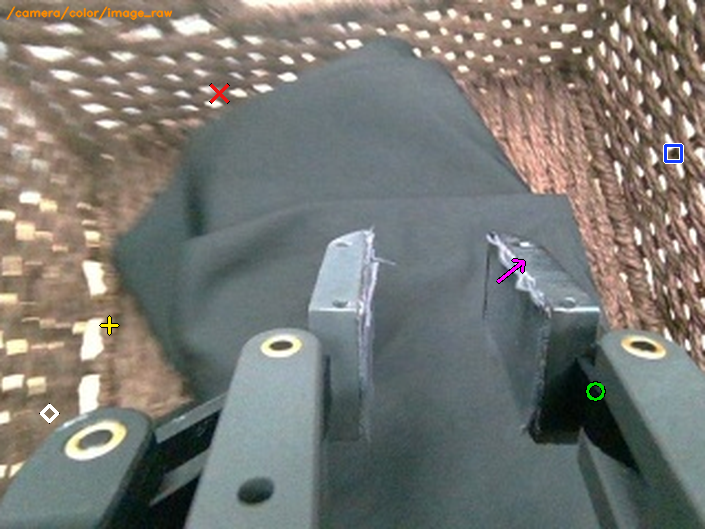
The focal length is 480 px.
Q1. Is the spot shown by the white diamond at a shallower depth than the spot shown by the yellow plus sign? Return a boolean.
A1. True

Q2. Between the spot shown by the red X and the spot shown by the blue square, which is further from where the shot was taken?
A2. The spot shown by the red X

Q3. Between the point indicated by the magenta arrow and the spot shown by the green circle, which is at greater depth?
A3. The point indicated by the magenta arrow

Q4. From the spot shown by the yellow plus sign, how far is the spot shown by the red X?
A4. 11.5 centimeters

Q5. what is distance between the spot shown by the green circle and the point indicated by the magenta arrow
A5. 3.0 centimeters

